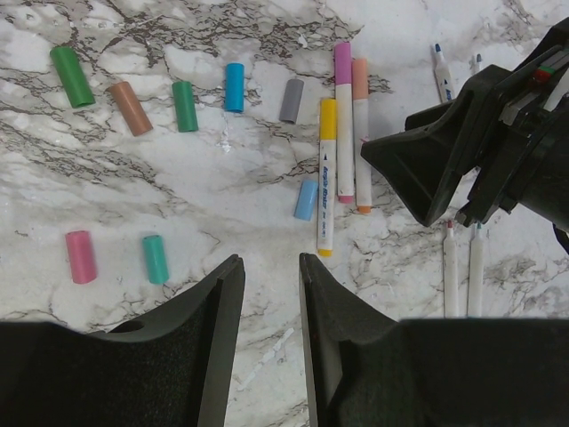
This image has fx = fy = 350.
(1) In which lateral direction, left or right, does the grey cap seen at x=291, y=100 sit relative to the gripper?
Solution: right
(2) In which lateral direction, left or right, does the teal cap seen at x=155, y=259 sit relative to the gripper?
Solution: left
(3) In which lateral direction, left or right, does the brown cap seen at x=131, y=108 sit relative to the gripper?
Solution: left
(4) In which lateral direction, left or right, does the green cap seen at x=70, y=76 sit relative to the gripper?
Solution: left
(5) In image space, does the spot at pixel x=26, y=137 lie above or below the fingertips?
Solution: above
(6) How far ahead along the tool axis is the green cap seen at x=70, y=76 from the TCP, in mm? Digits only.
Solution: 100
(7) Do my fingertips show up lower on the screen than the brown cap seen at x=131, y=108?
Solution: yes
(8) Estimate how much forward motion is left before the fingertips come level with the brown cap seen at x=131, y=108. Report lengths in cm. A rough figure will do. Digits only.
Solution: 10
